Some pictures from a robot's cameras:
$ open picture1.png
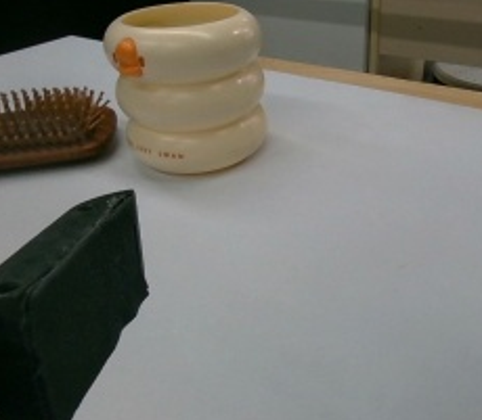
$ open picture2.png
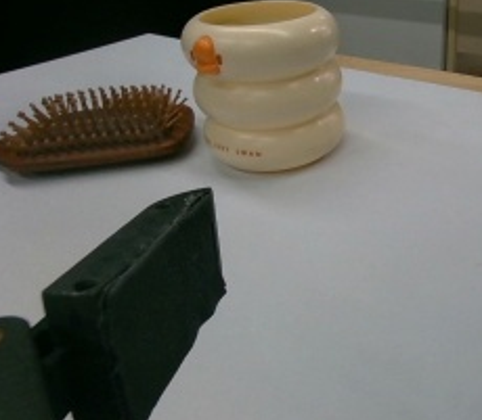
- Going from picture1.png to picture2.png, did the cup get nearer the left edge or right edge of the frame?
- right edge
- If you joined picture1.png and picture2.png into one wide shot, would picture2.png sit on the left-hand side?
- yes
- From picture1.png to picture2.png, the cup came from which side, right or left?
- left
